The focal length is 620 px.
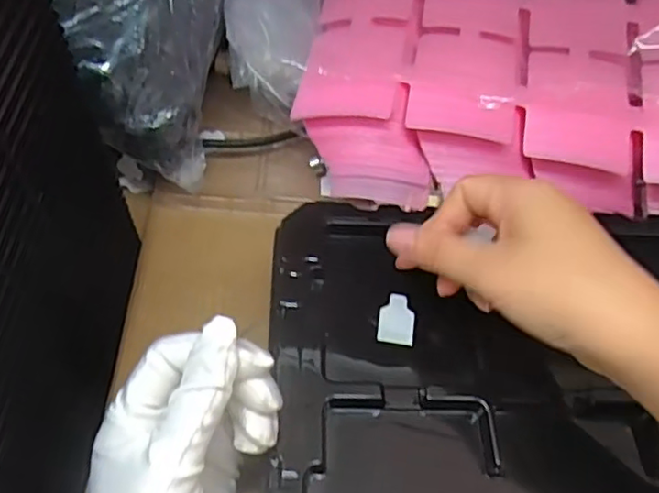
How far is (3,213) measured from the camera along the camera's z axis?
0.839 feet

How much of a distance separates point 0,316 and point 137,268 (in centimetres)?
18.2

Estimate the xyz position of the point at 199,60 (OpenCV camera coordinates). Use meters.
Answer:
(-0.093, -0.133, 0.441)

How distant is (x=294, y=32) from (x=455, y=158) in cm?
16.4

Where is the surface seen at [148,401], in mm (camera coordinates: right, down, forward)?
(-78, 67, 264)

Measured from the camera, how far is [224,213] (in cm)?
45.8

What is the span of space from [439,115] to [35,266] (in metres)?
0.272

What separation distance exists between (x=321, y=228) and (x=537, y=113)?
187 mm

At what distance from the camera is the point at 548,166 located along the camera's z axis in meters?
0.436

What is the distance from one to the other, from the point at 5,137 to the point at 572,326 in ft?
0.808

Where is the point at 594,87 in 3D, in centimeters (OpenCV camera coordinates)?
(19.2, -11.5, 44.8)

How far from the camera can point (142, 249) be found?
442mm

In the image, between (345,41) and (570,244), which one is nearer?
(570,244)

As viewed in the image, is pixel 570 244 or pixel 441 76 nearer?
pixel 570 244

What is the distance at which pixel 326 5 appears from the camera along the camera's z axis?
49.9cm

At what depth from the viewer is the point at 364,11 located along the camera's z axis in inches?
19.18

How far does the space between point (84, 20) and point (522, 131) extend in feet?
0.976

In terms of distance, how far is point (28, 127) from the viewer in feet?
0.900

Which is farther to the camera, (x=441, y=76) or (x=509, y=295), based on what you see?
(x=441, y=76)

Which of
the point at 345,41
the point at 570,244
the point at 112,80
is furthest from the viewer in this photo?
the point at 345,41

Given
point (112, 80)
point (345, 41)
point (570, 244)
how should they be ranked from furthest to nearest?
point (345, 41)
point (112, 80)
point (570, 244)

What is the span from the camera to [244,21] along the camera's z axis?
45.8 cm

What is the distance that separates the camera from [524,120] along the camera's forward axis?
0.431 metres
